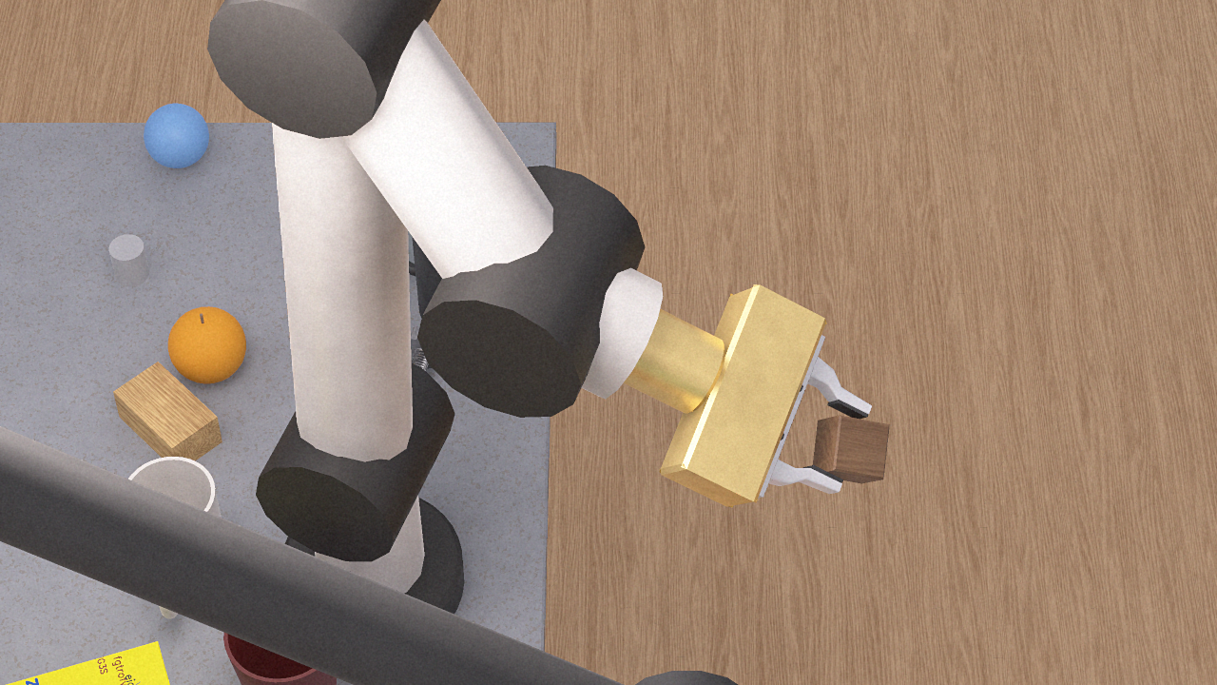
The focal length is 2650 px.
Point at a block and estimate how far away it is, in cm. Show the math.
Location: (851, 448)
Edge pixels: (814, 445), (886, 453)
Size in pixels = sqrt((886 - 814)^2 + (453 - 445)^2) = 72 px
Physical size: about 4.7 cm
Depth = focal length * physical size / size in pixels = 2650 * 4.7 / 72 = 173.0 cm
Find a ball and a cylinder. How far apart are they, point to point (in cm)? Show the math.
Ball: pixel (176, 135), depth: about 229.1 cm
Cylinder: pixel (128, 260), depth: about 222.2 cm
Gap in the image plane: about 11.4 cm
Depth gap = 229.1 - 222.2 = 6.9 cm
Distance = sqrt(gap in the image plane^2 + depth gap^2) = sqrt(11.4^2 + 6.9^2) = 13.3 cm
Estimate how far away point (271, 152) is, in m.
2.344
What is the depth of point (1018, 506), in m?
3.075
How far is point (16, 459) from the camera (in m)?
1.288
